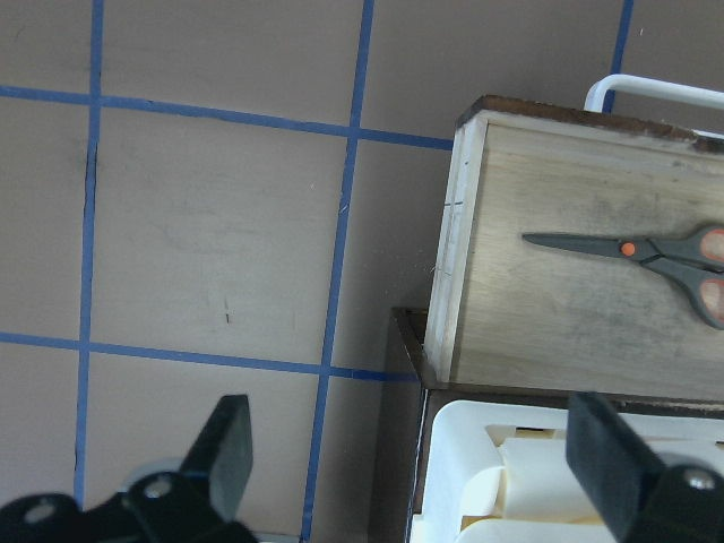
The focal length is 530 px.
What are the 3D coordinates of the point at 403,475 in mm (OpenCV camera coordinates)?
(23, 145, 372)

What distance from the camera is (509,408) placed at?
31.4 cm

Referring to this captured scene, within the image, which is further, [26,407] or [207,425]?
[26,407]

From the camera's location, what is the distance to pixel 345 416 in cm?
54.7

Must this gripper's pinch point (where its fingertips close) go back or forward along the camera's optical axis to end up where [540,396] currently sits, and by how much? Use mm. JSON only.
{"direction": "forward", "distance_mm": 167}

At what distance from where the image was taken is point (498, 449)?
10.59 inches

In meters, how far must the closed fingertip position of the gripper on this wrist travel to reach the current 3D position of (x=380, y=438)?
0.384

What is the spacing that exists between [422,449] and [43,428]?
0.423 meters

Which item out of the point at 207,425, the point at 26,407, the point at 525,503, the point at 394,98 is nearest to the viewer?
the point at 207,425

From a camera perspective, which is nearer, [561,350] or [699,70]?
[561,350]

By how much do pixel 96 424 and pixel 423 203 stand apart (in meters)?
0.398

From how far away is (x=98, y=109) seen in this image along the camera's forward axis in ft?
1.596

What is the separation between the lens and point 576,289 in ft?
1.333

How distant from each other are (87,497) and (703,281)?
0.611m

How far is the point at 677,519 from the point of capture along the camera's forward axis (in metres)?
0.085

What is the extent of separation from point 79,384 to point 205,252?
186 mm

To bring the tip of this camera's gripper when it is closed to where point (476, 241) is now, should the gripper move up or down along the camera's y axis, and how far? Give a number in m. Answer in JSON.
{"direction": "up", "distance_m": 0.060}

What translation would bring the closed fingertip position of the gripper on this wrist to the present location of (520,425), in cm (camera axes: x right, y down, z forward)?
(7.3, 4.9, 13.7)

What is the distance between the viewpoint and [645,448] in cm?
11.1

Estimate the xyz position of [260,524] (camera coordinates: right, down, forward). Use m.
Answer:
(-0.117, 0.271, 0.562)

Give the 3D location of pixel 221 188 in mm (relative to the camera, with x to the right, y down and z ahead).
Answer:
(-142, -78, 503)

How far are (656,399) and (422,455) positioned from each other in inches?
6.01

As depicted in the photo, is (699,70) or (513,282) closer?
(513,282)

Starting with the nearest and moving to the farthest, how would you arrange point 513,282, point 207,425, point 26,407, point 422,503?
point 207,425 → point 422,503 → point 513,282 → point 26,407

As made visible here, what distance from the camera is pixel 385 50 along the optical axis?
490 mm

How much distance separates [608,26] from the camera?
1.630ft

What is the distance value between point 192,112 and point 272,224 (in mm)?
126
